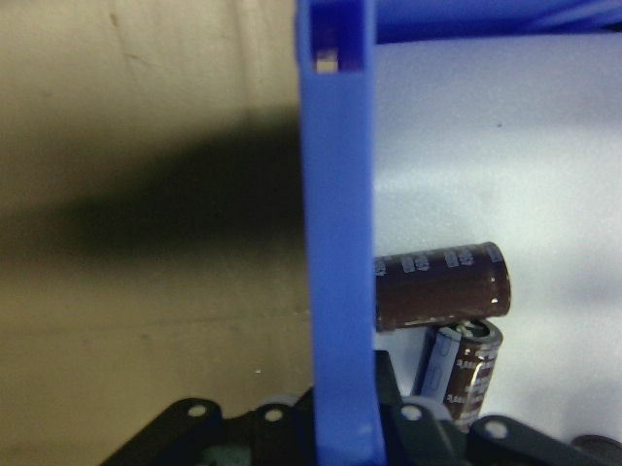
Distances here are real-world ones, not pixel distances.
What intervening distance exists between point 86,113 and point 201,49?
0.252 ft

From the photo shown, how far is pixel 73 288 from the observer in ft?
0.933

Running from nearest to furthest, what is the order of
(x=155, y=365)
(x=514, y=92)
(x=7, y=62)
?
(x=514, y=92), (x=7, y=62), (x=155, y=365)

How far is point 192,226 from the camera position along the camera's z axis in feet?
0.904

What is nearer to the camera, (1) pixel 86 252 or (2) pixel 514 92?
(2) pixel 514 92

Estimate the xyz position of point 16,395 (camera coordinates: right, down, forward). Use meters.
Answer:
(-0.202, 0.110, 0.302)

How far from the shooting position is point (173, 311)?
288 mm

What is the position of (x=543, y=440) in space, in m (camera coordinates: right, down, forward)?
(0.052, 0.047, 0.102)

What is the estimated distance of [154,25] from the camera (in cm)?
25.0

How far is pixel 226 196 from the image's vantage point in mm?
271

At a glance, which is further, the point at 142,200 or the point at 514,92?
the point at 142,200

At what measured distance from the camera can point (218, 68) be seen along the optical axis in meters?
0.255

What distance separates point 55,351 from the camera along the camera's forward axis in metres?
0.295

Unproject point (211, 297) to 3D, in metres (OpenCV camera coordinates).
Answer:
(-0.066, 0.041, 0.286)

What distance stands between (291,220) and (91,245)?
0.124 metres

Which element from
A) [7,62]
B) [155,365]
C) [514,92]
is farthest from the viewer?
[155,365]

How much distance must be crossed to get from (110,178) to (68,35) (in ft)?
0.267

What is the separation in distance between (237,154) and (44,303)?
158 mm

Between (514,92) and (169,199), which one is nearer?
(514,92)

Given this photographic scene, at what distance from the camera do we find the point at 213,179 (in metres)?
0.269

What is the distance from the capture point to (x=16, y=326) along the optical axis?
0.290 m

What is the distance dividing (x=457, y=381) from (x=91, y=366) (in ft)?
0.788
